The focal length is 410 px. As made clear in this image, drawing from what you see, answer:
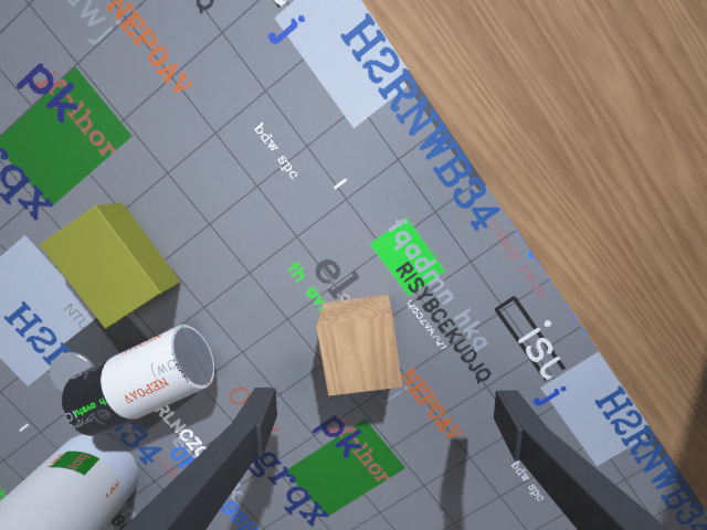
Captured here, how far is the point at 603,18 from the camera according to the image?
0.590ft

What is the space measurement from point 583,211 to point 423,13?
11.8 cm

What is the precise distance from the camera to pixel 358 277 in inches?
8.13

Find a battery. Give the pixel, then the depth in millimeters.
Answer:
[138, 381], 186 millimeters

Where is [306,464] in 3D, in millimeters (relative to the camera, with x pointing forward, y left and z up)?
(230, 26, -112)

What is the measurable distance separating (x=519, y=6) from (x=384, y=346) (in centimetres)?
16.0

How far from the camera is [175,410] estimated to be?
22.5 cm

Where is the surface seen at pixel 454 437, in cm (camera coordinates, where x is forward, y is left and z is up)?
(22.5, -5.5, -9.5)

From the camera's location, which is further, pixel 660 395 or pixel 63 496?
pixel 660 395

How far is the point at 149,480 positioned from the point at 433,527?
0.166 metres

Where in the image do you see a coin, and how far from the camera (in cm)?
(67, 368), 21.9 cm

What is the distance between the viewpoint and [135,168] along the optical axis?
19.8 cm

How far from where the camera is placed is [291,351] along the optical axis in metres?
0.216

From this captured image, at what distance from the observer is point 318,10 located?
0.181 meters

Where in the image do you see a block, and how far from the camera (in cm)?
[109,262], 18.6 cm

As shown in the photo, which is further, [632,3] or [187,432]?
[187,432]

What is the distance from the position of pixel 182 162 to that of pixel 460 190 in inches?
5.26

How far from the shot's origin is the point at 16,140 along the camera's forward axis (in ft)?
0.644

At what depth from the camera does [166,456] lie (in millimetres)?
231

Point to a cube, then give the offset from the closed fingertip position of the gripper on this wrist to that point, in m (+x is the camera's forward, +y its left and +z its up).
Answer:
(358,346), offset (0.006, 0.011, 0.023)
